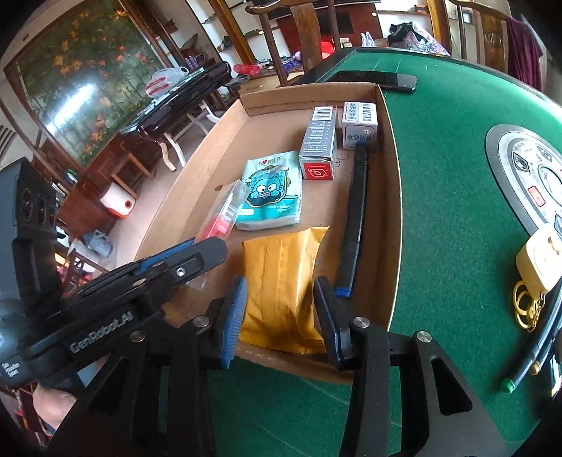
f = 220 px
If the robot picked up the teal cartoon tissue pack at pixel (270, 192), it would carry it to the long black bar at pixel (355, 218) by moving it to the right in the frame.
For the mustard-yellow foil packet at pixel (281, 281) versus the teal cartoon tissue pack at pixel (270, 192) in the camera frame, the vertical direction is down.
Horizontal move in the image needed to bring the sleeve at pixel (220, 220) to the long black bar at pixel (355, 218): right.
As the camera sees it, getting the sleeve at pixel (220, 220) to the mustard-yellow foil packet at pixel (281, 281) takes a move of 44 mm to the right, 35 mm down and 38 mm back.
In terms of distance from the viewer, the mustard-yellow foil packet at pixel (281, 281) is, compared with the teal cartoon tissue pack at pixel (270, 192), closer.
